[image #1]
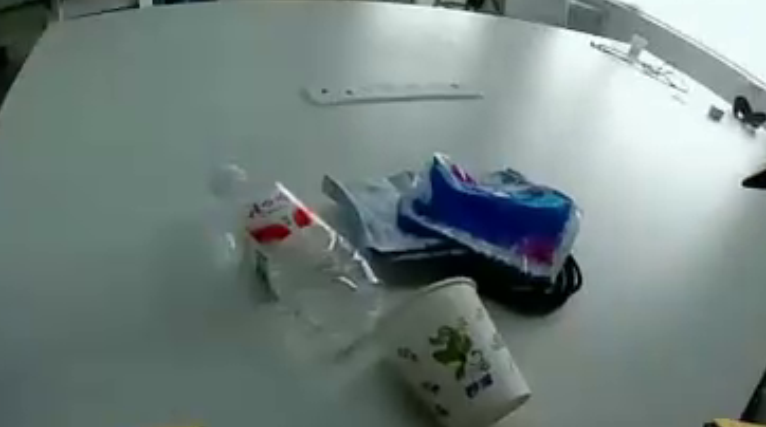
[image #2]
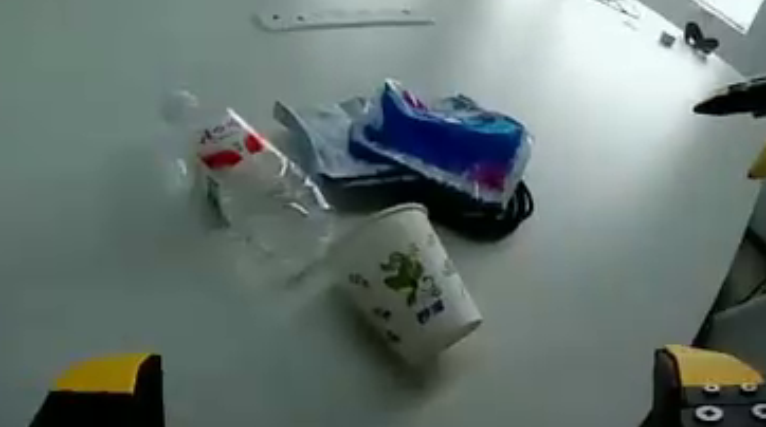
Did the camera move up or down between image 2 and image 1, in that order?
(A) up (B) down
A
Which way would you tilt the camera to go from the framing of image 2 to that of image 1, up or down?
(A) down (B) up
B
